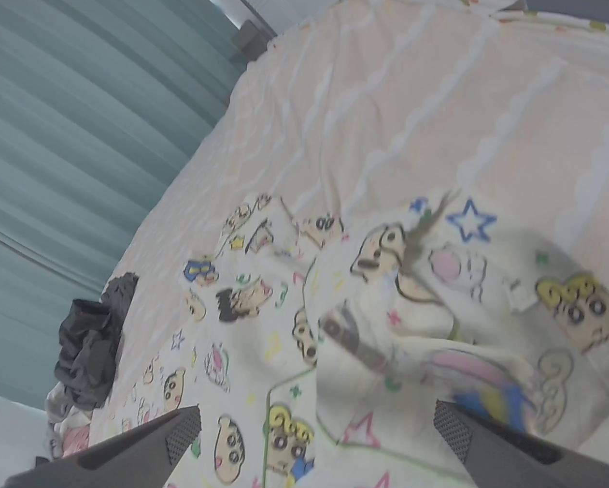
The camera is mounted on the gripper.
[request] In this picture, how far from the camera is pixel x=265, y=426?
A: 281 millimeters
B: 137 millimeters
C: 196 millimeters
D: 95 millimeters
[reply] B
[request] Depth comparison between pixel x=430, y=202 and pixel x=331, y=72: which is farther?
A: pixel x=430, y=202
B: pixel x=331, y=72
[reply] B
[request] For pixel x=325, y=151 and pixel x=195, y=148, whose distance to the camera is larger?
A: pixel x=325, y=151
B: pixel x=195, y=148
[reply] B
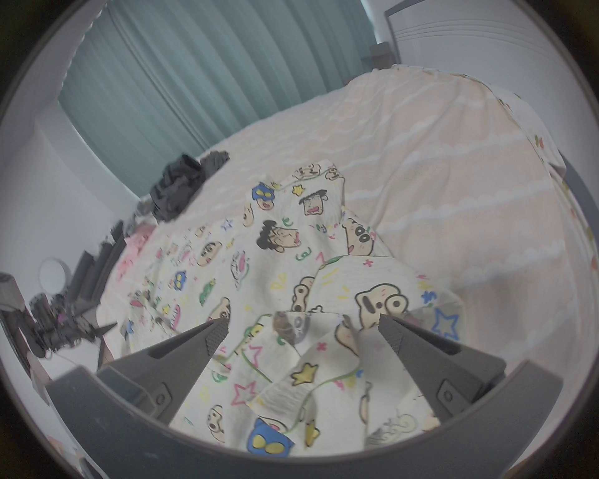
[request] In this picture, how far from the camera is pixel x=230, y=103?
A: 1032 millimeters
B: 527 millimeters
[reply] A
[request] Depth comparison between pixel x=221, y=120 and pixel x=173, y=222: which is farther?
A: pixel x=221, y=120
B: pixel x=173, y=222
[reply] A
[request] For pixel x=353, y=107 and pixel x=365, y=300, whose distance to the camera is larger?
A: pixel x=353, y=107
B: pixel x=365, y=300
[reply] A
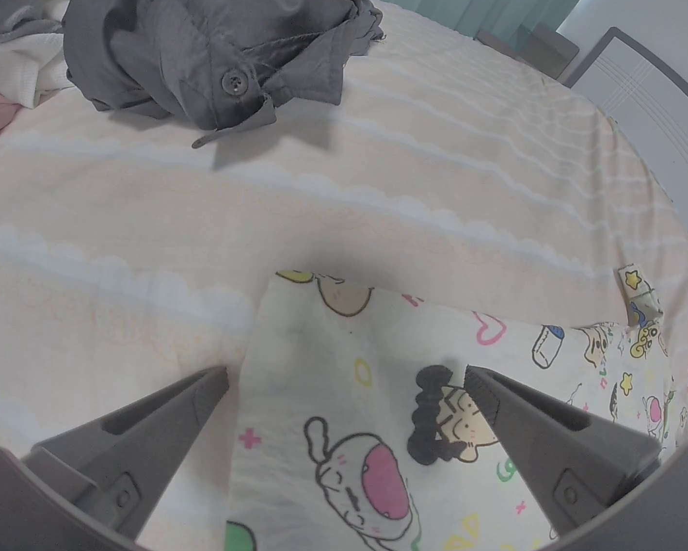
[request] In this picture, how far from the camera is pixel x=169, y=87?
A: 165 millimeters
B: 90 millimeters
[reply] B
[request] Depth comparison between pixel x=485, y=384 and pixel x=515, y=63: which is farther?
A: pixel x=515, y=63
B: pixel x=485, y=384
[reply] A
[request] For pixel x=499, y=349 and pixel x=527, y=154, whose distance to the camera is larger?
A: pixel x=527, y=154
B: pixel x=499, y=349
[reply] A
